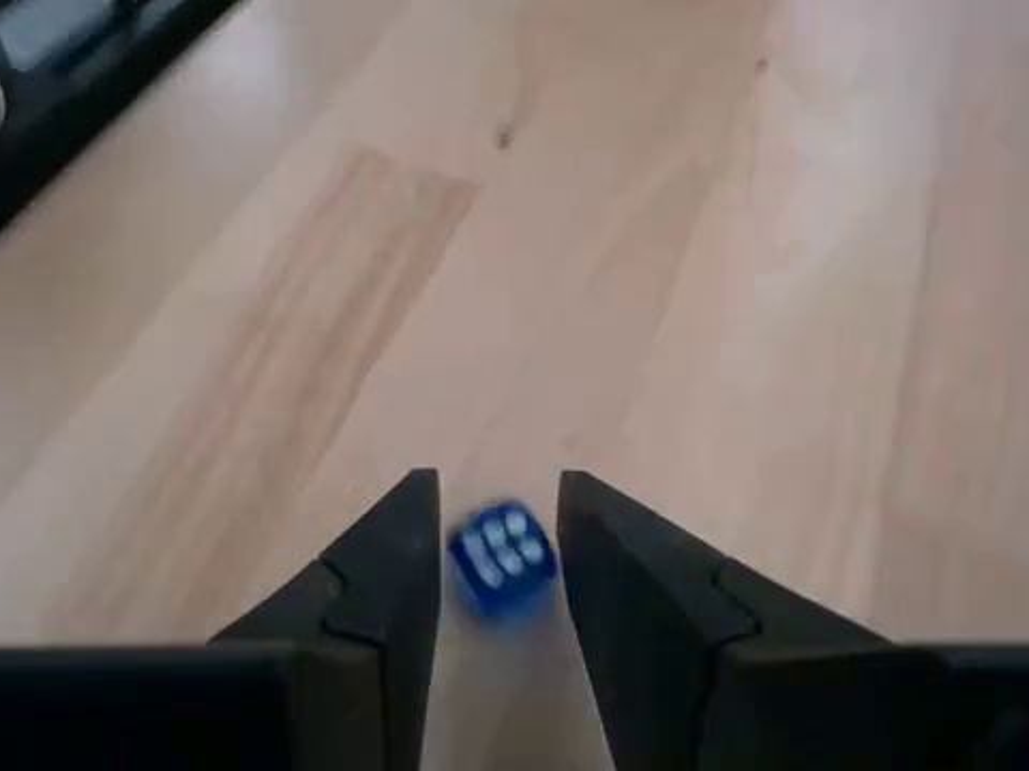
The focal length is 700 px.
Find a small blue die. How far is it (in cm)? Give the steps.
Pixel: (502, 562)
Edge pixels: (484, 506), (522, 609)
Span in the image = √((522 − 484)² + (609 − 506)²) = 110 px
True span ≈ 1.6 cm
Depth = focal length × true span / span in the image = 700 × 1.6 / 110 = 10.2 cm
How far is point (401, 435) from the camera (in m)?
0.129
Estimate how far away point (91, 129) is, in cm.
17.1
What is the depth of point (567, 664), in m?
0.108
